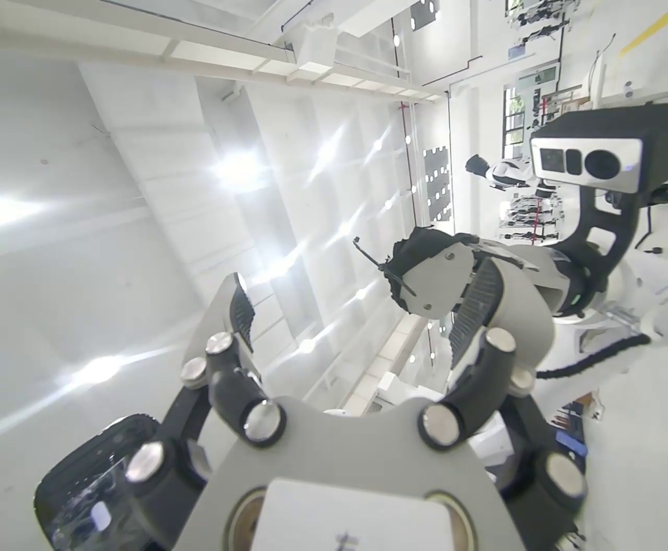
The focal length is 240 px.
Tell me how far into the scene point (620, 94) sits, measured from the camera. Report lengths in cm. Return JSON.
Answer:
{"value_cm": 160.8}
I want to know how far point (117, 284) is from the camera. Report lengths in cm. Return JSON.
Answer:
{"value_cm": 323.7}
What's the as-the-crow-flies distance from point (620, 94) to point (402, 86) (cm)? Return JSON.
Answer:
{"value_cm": 556.3}
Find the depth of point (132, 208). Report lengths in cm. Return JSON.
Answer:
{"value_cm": 335.5}
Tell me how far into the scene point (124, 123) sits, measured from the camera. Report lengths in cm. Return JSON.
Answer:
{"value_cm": 327.9}
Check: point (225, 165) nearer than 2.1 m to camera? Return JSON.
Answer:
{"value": false}
